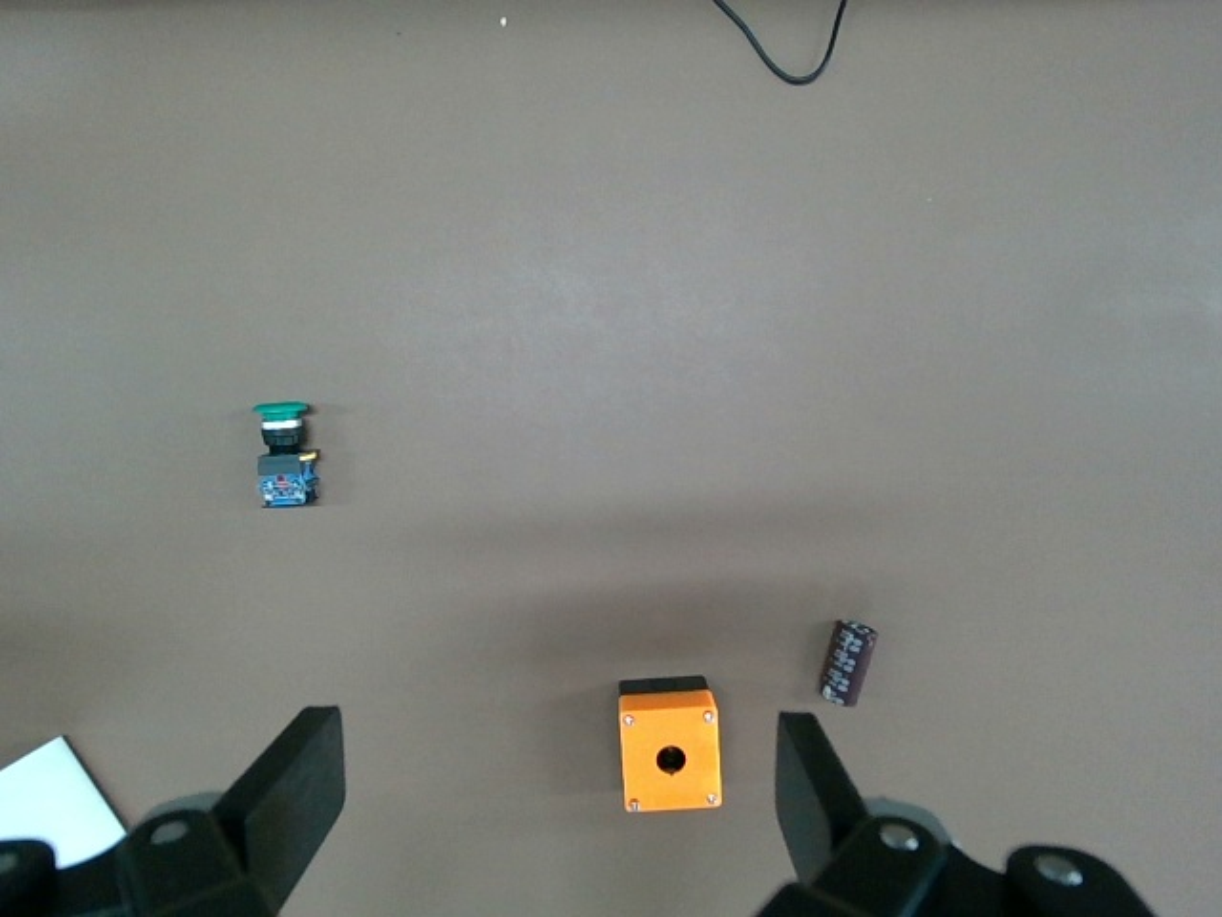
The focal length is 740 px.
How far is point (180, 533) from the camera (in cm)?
58.6
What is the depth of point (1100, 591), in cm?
60.0
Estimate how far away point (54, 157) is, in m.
0.559
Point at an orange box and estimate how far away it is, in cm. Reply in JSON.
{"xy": [671, 747], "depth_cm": 55.6}
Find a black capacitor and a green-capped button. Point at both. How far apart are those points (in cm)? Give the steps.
Black capacitor: pixel (850, 663), depth: about 58.3 cm
Green-capped button: pixel (285, 455), depth: about 55.6 cm
Gap across the image: about 46.5 cm
Depth gap = 58.3 - 55.6 = 2.7 cm
Distance = sqrt(gap across the image^2 + depth gap^2) = sqrt(46.5^2 + 2.7^2) = 46.6 cm
